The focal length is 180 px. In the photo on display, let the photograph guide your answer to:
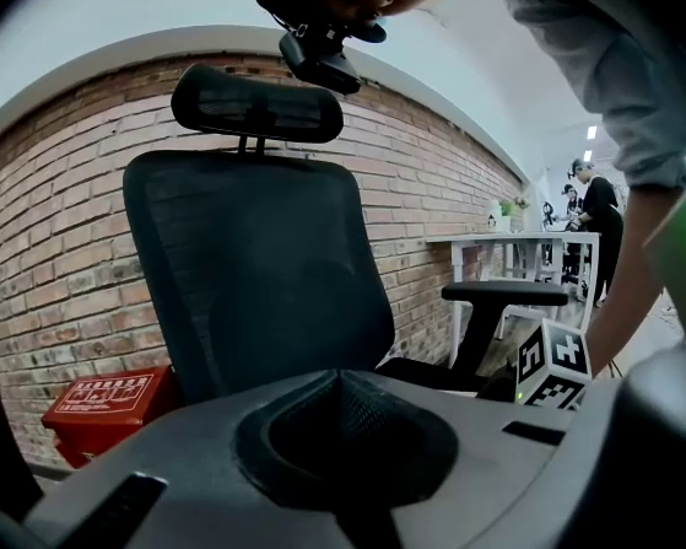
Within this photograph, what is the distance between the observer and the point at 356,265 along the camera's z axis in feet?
1.520

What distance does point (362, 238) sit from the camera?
1.640 feet

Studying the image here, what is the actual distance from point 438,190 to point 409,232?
349mm

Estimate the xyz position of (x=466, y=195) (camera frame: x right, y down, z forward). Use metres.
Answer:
(0.812, -0.517, 1.040)

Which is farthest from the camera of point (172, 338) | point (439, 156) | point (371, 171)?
point (439, 156)

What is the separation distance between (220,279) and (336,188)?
0.364 m

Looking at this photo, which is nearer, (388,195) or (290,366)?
(290,366)

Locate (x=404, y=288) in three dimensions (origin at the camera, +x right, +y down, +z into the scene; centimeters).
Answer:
(27.3, 5.9, 79.6)

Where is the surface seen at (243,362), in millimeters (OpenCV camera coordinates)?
(-175, 156, 279)

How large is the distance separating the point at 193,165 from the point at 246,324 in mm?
351

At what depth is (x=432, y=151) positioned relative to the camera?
83.6 cm

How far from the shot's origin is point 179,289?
9.74 inches

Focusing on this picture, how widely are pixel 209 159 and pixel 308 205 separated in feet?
0.822

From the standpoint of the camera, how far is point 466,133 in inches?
40.55

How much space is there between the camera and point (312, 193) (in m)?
0.429

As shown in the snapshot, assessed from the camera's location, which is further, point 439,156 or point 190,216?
point 439,156

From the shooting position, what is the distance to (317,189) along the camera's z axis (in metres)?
0.439

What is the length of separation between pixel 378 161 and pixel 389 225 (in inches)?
10.34

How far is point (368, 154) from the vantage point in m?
0.646

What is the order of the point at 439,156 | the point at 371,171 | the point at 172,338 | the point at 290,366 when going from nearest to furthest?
the point at 172,338, the point at 290,366, the point at 371,171, the point at 439,156

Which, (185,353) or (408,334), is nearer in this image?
(185,353)

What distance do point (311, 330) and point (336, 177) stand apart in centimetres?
40.7

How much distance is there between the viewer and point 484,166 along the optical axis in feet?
3.841
